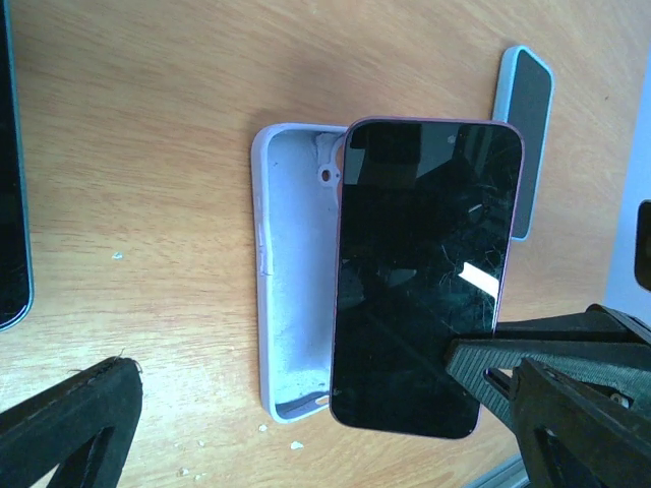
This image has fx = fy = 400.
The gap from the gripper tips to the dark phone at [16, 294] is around 4 inches.
